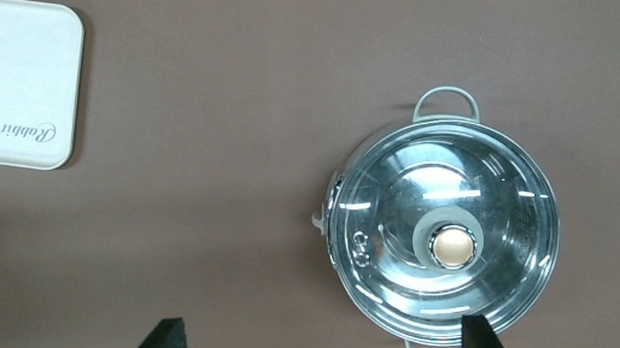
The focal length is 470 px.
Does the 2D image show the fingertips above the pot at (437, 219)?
no
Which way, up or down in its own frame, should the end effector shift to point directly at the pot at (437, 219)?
down
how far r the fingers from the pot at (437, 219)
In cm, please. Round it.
31 centimeters
